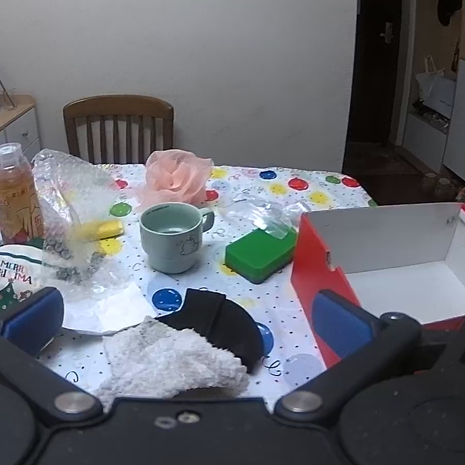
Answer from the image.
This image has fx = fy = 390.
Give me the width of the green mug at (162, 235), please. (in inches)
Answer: Approx. 3.2 in.
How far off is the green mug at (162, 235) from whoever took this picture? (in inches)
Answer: Approx. 19.3 in.
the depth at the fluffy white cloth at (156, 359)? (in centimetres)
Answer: Approx. 34.5 cm.
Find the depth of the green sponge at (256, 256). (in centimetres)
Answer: Approx. 51.9 cm.
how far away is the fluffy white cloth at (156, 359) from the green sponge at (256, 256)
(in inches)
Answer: Approx. 8.9 in.
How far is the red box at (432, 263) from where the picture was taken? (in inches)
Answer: Approx. 20.4 in.
